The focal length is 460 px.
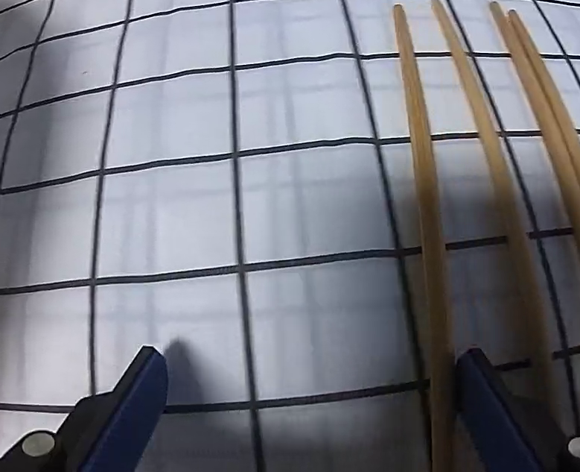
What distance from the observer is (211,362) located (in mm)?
123

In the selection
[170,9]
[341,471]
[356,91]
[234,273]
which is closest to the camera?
[341,471]

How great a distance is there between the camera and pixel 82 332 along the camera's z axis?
5.01 inches

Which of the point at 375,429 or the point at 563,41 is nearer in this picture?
the point at 375,429

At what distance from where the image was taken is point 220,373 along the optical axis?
0.122 meters

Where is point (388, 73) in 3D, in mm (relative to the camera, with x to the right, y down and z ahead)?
(36, -60, 158)

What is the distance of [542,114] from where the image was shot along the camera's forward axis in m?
0.146

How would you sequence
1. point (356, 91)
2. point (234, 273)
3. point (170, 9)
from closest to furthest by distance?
point (234, 273)
point (356, 91)
point (170, 9)

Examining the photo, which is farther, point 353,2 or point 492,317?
point 353,2

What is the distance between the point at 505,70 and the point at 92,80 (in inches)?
6.50

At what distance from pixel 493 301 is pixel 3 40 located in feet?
0.802

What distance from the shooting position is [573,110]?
0.150 meters

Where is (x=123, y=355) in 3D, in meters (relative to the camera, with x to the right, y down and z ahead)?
(-0.049, 0.035, 0.124)

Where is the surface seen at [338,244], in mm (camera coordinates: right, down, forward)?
(14, 3, 134)

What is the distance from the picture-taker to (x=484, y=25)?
16.7 centimetres

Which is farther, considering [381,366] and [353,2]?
[353,2]

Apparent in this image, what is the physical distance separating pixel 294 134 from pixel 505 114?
0.255ft

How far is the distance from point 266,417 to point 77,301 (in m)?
0.068

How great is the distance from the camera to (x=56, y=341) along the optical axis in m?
0.127

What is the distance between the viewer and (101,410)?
0.085 meters

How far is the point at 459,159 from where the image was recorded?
143 millimetres

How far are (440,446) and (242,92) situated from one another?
132 millimetres

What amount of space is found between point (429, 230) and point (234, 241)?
59 millimetres
